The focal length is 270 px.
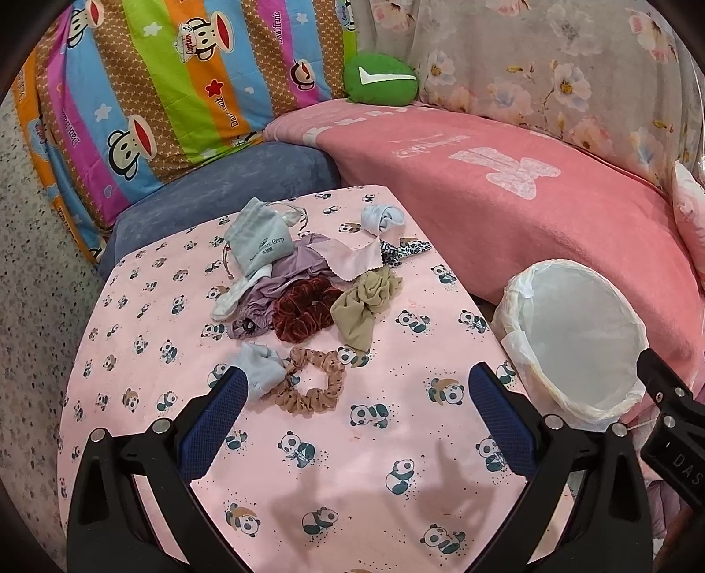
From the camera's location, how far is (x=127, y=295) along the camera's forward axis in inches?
14.65

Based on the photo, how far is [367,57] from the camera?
0.93 meters

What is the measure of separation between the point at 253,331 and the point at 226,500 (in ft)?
0.61

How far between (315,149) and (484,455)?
33.93 inches

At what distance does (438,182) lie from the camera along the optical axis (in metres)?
0.49

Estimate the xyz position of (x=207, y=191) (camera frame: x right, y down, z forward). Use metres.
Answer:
(-0.433, -0.279, 0.653)

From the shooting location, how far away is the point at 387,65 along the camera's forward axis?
0.94 metres

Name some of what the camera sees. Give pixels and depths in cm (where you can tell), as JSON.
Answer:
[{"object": "pink panda-print table", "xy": [145, 335], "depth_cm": 30.4}, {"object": "grey pouch", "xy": [259, 239], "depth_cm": 30.5}, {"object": "khaki cloth", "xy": [366, 304]}, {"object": "pale blue scrap", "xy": [262, 365], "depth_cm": 22.6}, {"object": "green cushion", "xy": [380, 79], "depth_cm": 95.5}, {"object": "pink blanket", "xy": [507, 198], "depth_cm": 40.4}]

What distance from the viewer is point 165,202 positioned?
2.105ft

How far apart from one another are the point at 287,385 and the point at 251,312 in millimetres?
89

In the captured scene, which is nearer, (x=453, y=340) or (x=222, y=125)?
(x=453, y=340)

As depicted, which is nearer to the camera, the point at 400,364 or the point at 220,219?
the point at 400,364

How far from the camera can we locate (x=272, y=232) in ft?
0.99

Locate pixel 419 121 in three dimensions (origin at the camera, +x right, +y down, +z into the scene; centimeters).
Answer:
(20.2, -55.7, 76.4)

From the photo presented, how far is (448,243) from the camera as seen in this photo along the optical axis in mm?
544

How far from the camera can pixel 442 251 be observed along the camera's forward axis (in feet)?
1.86

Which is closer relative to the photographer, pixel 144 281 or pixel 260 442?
pixel 260 442

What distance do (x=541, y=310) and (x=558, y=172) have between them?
1.247 feet
